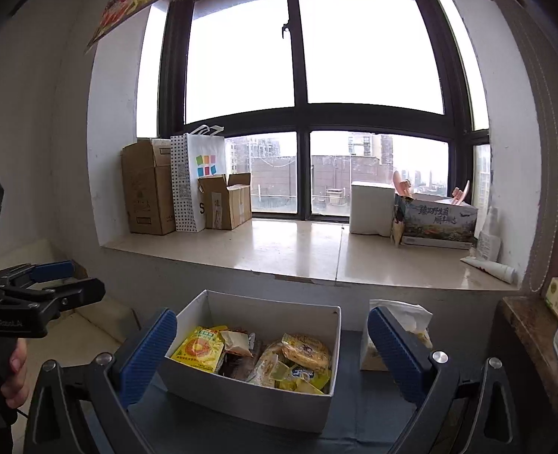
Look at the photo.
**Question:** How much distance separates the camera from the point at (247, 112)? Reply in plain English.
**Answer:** It's about 100.5 centimetres away.

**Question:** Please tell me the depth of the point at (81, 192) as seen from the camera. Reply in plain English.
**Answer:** About 70.1 centimetres.

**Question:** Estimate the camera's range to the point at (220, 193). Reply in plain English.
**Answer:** About 86.8 centimetres from the camera.

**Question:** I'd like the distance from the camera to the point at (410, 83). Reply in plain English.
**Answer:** The point at (410, 83) sits about 75.5 centimetres away.

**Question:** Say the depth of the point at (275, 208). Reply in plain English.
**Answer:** I'd say 110.8 centimetres.

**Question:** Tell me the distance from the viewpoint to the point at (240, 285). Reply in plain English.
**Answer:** Depth: 56.0 centimetres.

